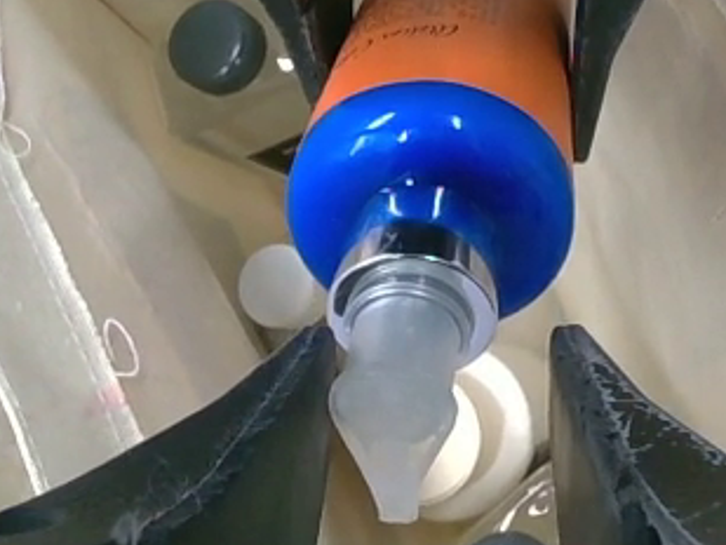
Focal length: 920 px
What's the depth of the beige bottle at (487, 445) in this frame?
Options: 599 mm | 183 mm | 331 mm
331 mm
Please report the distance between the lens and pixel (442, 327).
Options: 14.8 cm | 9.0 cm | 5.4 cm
14.8 cm
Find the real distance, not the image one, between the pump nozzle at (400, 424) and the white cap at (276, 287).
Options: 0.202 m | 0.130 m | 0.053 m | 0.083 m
0.202 m
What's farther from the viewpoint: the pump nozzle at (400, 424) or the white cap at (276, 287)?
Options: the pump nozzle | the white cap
the white cap
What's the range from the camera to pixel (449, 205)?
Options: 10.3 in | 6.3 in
6.3 in
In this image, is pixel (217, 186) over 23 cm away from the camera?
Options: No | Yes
Yes
